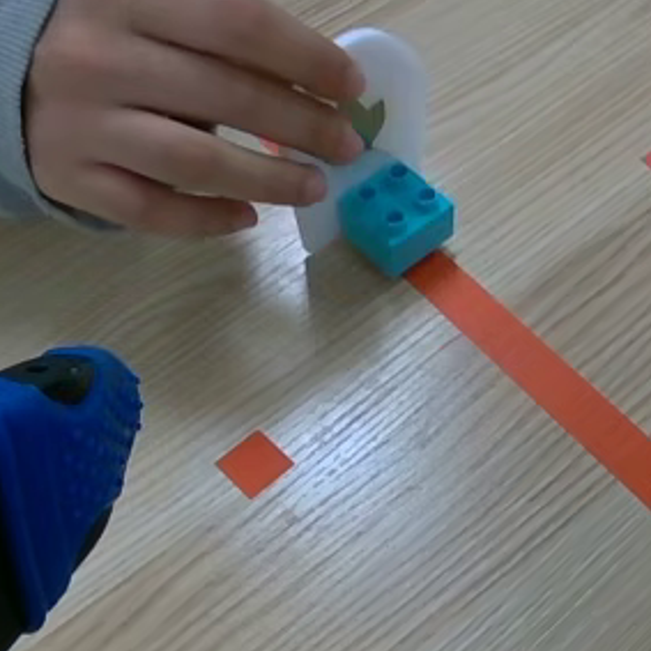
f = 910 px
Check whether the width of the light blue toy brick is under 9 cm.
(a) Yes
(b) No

a

